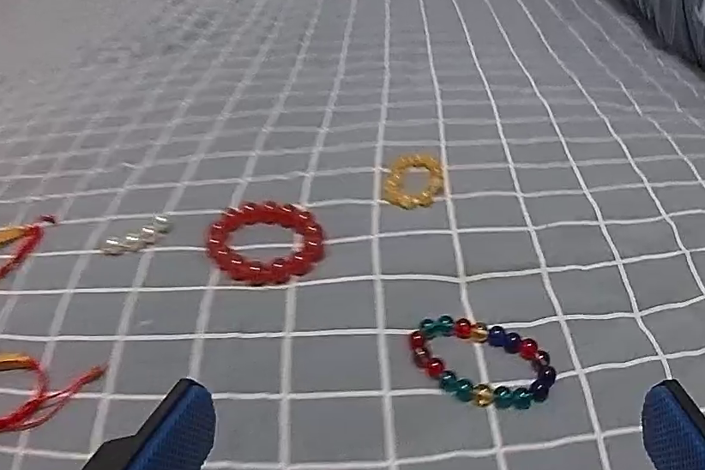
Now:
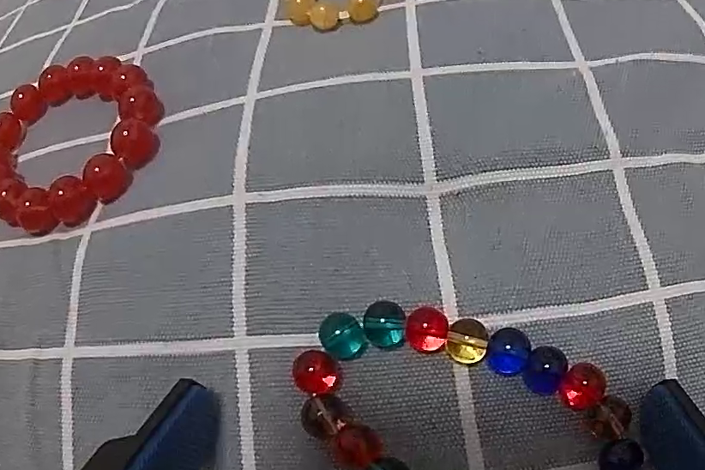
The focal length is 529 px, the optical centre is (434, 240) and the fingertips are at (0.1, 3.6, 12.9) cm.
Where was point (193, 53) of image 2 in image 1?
[337, 210]
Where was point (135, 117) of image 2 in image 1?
[315, 237]
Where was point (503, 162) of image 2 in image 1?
[494, 269]
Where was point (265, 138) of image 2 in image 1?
[385, 254]
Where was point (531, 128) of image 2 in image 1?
[507, 255]
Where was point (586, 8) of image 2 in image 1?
[536, 201]
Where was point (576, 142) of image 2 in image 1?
[527, 261]
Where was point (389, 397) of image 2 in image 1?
[448, 352]
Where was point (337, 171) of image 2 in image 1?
[420, 269]
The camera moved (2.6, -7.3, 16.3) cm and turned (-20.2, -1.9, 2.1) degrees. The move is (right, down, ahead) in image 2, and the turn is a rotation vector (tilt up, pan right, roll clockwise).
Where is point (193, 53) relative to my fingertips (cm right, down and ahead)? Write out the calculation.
Same point in image 1: (337, 210)
Lens distortion: too large to triangulate
Depth ≈ 16.0 cm
Right of the camera ≈ -8.3 cm
Down from the camera ≈ -6.4 cm
Offset = (right, down, depth) - fingertips = (-8.3, -6.4, 16.0) - (0.1, 3.6, 12.9) = (-8.4, -10.0, 3.1) cm
If I closed now, would that point be between the fingertips? no
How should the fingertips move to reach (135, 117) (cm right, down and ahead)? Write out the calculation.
Same point in image 1: (315, 237)
Lens distortion: too large to triangulate
Depth ≈ 13.9 cm
Right of the camera ≈ -9.1 cm
Down from the camera ≈ -3.7 cm
Offset = (right, down, depth) - fingertips = (-9.1, -3.7, 13.9) - (0.1, 3.6, 12.9) = (-9.2, -7.3, 1.0) cm
If I closed now, would that point be between the fingertips? no
